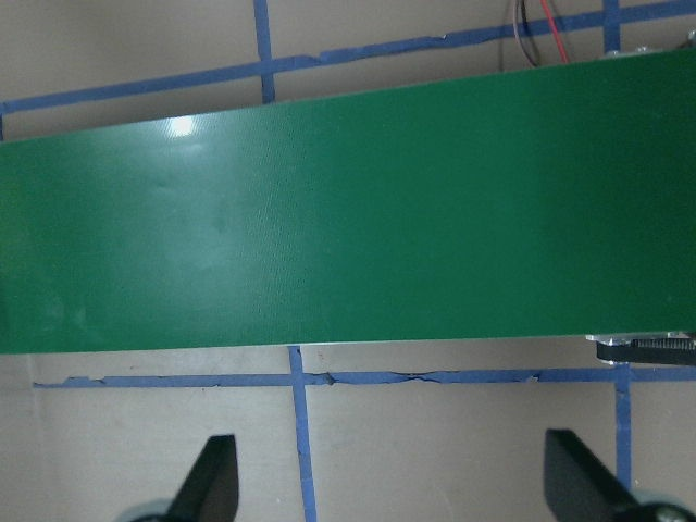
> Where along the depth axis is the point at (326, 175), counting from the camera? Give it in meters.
Approximately 0.308 meters
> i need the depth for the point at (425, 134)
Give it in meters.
Approximately 0.294 meters
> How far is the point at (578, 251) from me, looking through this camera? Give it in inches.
Approximately 11.3 inches
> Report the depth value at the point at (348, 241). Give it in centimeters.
Approximately 31.0 centimeters
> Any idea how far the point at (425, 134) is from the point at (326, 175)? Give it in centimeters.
Approximately 6.4 centimeters
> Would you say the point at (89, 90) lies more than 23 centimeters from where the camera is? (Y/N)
Y
